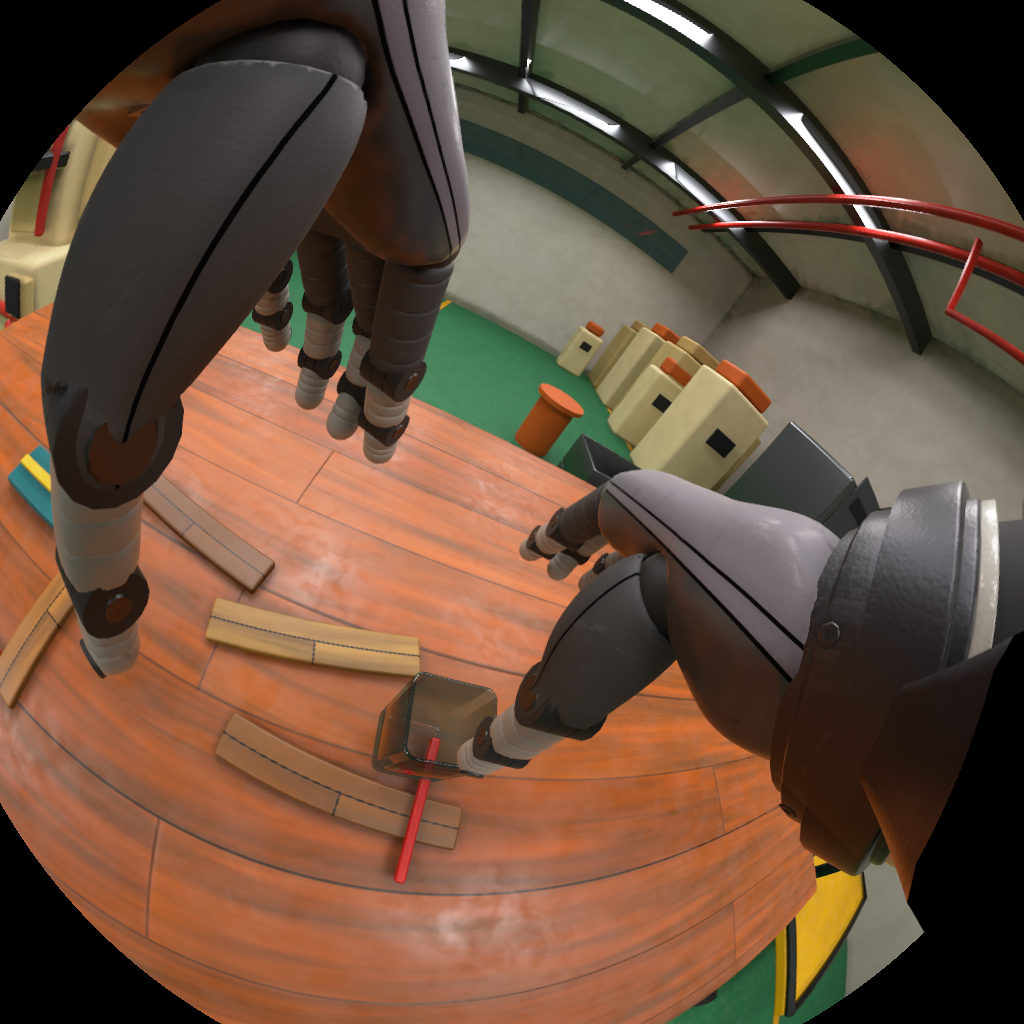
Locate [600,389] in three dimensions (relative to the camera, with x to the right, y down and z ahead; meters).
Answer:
(1.599, -2.213, 6.022)

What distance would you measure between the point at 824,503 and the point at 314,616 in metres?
2.94

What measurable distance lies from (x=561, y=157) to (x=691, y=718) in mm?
7744

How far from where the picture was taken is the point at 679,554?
66 millimetres

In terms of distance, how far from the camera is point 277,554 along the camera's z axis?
36.2 centimetres

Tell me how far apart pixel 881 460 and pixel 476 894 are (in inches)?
195.77

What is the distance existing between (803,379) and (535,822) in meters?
6.10

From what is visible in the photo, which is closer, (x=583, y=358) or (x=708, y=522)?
(x=708, y=522)

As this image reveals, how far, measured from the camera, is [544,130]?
3.73m

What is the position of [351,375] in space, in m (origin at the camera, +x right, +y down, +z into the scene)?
(-0.062, -0.053, 0.120)

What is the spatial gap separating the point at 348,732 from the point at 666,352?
5.28 m

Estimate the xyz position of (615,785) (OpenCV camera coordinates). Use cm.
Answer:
(13.8, 36.4, 36.1)

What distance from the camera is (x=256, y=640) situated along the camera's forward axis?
0.27 metres

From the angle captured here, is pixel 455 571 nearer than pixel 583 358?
Yes

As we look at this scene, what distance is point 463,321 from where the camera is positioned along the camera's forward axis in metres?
5.21

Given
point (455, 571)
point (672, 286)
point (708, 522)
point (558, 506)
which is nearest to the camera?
point (708, 522)

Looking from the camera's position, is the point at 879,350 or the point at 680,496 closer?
the point at 680,496

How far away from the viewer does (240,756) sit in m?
0.19

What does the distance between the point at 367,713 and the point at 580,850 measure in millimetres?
296

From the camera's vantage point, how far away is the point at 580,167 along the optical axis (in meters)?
4.23

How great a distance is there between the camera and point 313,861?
16.2 centimetres

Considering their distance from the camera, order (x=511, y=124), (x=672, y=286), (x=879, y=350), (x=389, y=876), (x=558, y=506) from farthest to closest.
(x=672, y=286)
(x=511, y=124)
(x=879, y=350)
(x=558, y=506)
(x=389, y=876)

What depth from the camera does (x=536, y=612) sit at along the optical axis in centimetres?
52.4
